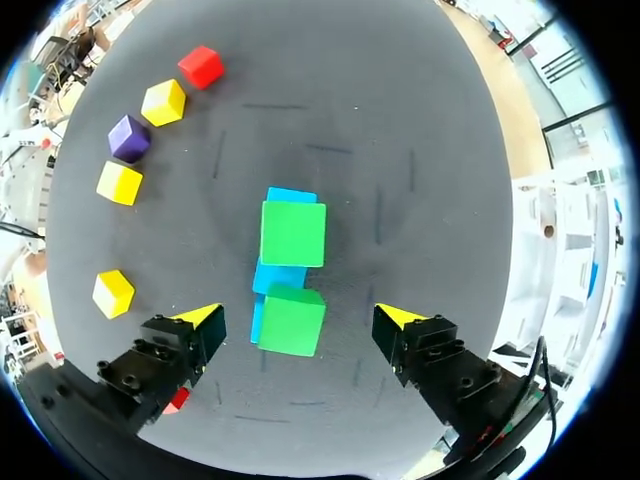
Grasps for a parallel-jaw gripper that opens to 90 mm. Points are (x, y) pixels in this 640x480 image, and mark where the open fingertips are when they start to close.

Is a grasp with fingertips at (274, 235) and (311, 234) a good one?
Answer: No

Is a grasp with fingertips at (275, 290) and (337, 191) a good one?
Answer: Yes

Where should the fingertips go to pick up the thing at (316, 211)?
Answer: [[250, 233], [335, 236]]

